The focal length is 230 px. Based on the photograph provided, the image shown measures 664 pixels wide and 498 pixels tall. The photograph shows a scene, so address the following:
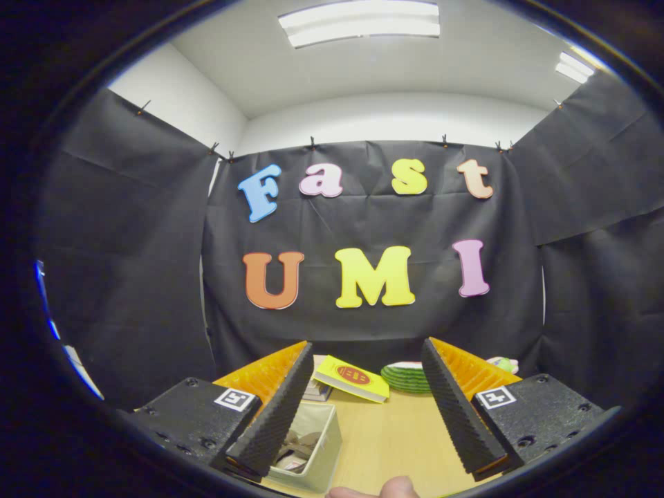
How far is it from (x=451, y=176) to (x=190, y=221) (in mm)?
1597

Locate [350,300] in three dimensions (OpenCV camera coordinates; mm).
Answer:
(83, 280, 1048)

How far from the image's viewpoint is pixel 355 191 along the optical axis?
4.163 feet

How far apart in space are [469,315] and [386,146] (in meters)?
1.29

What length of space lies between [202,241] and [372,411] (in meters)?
1.33

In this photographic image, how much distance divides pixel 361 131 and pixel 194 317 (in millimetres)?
2061

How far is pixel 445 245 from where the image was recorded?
3.493 feet

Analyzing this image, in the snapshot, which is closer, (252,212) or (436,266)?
(436,266)

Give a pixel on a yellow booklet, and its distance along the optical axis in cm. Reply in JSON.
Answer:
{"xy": [351, 377], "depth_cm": 67.4}

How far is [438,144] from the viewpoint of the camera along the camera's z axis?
51.33 inches

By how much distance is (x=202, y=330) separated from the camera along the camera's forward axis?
1.02 meters

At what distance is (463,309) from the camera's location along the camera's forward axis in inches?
36.97

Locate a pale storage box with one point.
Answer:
(321,442)

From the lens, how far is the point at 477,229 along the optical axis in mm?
1043

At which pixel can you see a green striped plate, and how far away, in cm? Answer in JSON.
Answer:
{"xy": [407, 377], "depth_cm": 62.8}

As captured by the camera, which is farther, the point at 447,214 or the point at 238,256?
the point at 238,256

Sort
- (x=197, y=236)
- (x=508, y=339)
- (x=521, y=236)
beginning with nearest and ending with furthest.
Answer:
(x=508, y=339) → (x=521, y=236) → (x=197, y=236)

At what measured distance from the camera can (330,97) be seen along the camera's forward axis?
2.19 metres

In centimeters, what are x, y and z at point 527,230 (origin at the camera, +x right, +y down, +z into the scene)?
(111.9, -14.1, 95.5)

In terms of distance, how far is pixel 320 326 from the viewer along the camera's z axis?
1.02m

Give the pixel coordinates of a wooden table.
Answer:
(394, 436)
